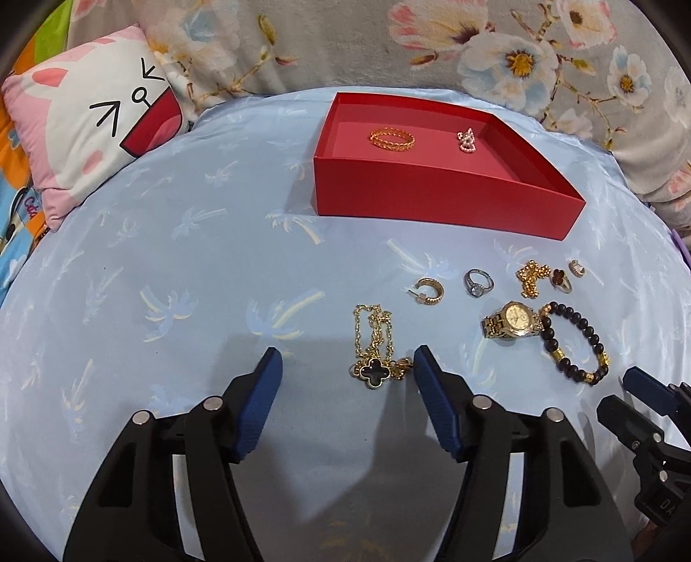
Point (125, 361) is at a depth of 0.113 m.
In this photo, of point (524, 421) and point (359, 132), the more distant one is point (359, 132).
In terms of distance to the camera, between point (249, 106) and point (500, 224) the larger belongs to point (249, 106).
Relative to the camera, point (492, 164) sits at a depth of 0.282 m.
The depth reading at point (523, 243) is 0.188 m.
